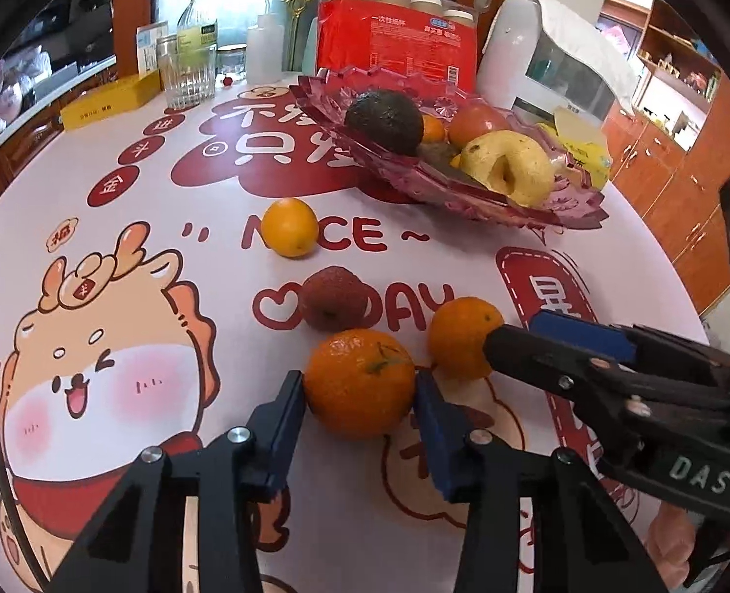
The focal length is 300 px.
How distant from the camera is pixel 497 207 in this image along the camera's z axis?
0.426ft

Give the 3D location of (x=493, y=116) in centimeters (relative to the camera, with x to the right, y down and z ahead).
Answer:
(12.6, -17.5, 23.6)

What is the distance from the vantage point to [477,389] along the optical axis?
0.145 m

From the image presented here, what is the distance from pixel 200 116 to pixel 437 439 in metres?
0.398

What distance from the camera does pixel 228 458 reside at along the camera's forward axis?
2.48 inches

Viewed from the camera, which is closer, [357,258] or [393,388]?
[393,388]

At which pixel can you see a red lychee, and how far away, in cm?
(335,301), 13.3 cm

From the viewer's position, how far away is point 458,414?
88 mm

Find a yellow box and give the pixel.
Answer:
[113, 101]

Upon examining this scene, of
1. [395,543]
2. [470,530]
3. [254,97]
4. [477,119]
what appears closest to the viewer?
[470,530]

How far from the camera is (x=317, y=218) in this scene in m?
0.197

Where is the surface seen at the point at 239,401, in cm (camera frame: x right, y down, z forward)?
(-5.6, 4.7, 12.0)

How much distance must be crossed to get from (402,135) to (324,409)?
0.166m

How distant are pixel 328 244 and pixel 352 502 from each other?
0.143m

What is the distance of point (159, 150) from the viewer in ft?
0.740

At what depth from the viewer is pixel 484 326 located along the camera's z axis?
0.126 meters

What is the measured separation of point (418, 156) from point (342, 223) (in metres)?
0.074

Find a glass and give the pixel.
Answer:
(187, 73)

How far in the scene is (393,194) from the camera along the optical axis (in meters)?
0.229

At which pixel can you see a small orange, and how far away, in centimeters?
[289, 227], 15.2 centimeters
